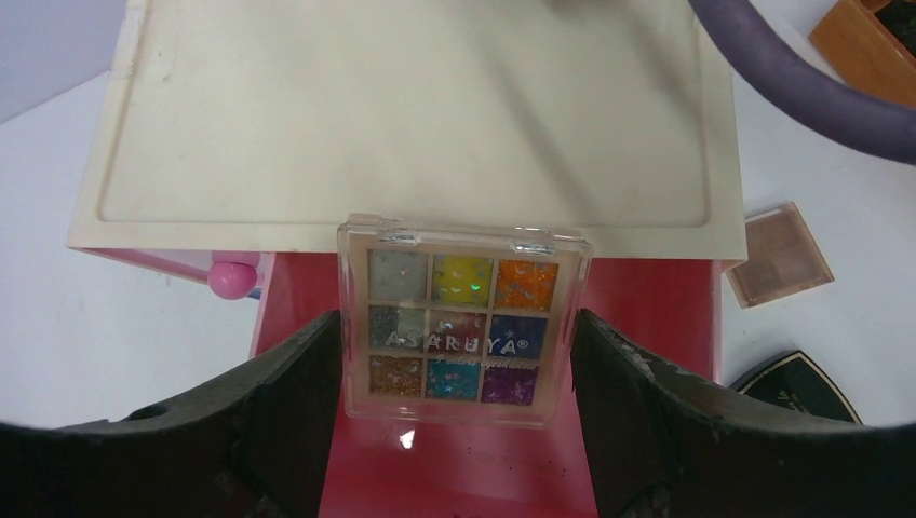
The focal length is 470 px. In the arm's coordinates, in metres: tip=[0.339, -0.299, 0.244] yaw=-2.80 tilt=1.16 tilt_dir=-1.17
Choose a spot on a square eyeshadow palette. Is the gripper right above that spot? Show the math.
Square eyeshadow palette: pixel (465, 281)
Where the gripper would land: (459, 318)
Offset right in the image ~ 0.005 m
Offset up in the image ~ 0.008 m
Image right, in the arm's axes = (cos(yaw), sin(yaw)) = (cos(-2.80), sin(-2.80)) = (-0.942, -0.335)
Image up, in the arm's axes = (-sin(yaw), cos(yaw)) = (0.335, -0.942)
Move = offset right * image right + offset up * image up = 0.005 * (-0.942, -0.335) + 0.008 * (0.335, -0.942) = (-0.002, -0.009) m
Goal = tip + move = (0.339, -0.299) + (-0.002, -0.009) = (0.337, -0.308) m
Distance to move = sqrt((-0.002)**2 + (-0.009)**2) = 0.009 m
Lined up (within 0.02 m)? 0.009 < 0.02, so yes
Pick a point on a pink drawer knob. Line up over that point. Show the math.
Pink drawer knob: pixel (231, 278)
Where the gripper would land: (459, 318)
Offset right in the image ~ -0.100 m
Offset up in the image ~ 0.024 m
Image right, in the arm's axes = (cos(yaw), sin(yaw)) = (cos(-2.80), sin(-2.80)) = (-0.942, -0.335)
Image up, in the arm's axes = (-sin(yaw), cos(yaw)) = (0.335, -0.942)
Move = offset right * image right + offset up * image up = -0.100 * (-0.942, -0.335) + 0.024 * (0.335, -0.942) = (0.102, 0.011) m
Goal = tip + move = (0.339, -0.299) + (0.102, 0.011) = (0.441, -0.288) m
Distance to move = sqrt(0.102**2 + 0.011**2) = 0.103 m
Lined up before moving (within 0.02 m)? 0.103 >= 0.02, so no
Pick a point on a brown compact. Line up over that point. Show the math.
Brown compact: pixel (778, 255)
Where the gripper would land: (459, 318)
Offset right in the image ~ 0.219 m
Offset up in the image ~ 0.077 m
Image right, in the arm's axes = (cos(yaw), sin(yaw)) = (cos(-2.80), sin(-2.80)) = (-0.942, -0.335)
Image up, in the arm's axes = (-sin(yaw), cos(yaw)) = (0.335, -0.942)
Move = offset right * image right + offset up * image up = 0.219 * (-0.942, -0.335) + 0.077 * (0.335, -0.942) = (-0.181, -0.146) m
Goal = tip + move = (0.339, -0.299) + (-0.181, -0.146) = (0.158, -0.445) m
Distance to move = sqrt((-0.181)**2 + (-0.146)**2) = 0.233 m
Lined up before moving (within 0.02 m)? 0.233 >= 0.02, so no
